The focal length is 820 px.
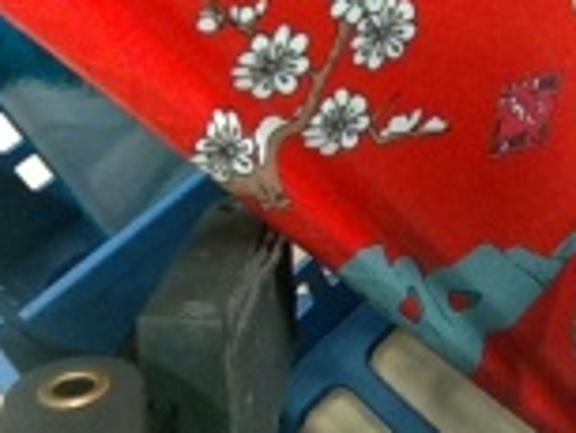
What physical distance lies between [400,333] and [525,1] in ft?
0.467

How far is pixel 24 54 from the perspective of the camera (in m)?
0.171

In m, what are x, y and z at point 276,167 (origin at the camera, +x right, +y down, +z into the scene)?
(-0.001, -0.005, 0.081)

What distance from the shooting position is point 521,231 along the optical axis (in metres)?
0.101

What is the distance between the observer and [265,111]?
0.256 ft

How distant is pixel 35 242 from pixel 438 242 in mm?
167

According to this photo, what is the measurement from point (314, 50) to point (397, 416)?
0.146 m

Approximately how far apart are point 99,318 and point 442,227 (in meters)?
0.070

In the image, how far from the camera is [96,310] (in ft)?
0.469

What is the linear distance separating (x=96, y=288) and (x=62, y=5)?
0.086 meters

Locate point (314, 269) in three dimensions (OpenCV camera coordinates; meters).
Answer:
(0.007, 0.012, 0.193)

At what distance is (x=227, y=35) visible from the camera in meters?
0.067

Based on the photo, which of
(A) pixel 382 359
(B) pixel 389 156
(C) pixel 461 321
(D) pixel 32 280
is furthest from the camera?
(D) pixel 32 280

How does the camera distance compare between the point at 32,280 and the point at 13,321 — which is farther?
the point at 32,280

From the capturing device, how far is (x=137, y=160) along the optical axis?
205 mm

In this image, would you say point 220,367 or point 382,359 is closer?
point 220,367

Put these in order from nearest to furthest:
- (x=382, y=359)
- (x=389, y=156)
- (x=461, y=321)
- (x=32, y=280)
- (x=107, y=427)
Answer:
(x=107, y=427) → (x=389, y=156) → (x=461, y=321) → (x=382, y=359) → (x=32, y=280)

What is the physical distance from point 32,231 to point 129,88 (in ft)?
0.579

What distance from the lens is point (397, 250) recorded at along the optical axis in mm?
105

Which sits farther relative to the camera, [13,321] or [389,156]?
[13,321]

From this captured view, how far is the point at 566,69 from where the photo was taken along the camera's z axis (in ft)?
0.291

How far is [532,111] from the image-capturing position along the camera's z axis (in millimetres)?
89

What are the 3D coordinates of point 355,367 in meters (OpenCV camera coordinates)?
(0.018, 0.038, 0.209)
